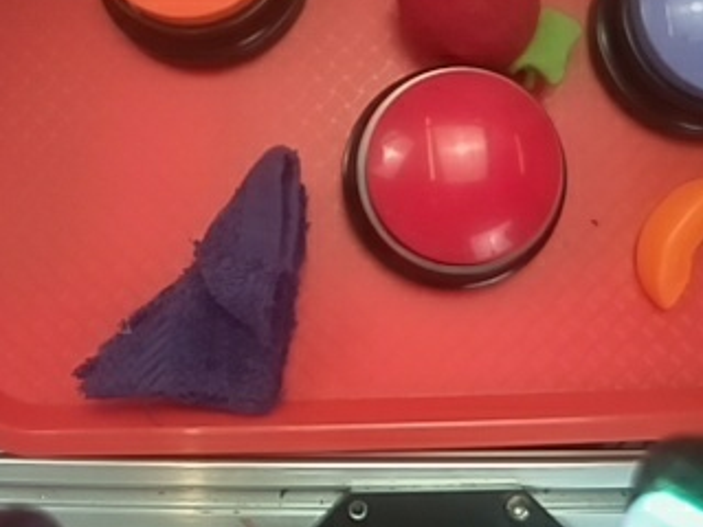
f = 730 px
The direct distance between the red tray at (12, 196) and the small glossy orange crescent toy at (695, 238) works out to 27.4 cm.
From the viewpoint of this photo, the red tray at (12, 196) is 29.5 cm away.
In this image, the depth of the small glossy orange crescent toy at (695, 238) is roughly 28.0 cm.
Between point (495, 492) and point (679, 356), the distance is 9.7 cm.
